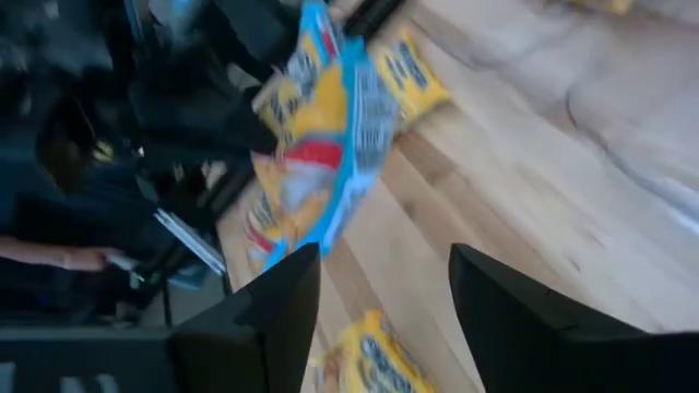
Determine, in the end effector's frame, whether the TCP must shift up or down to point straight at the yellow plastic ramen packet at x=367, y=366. Down
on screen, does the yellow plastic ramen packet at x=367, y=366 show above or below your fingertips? Below
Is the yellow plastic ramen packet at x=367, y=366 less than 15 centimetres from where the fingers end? No
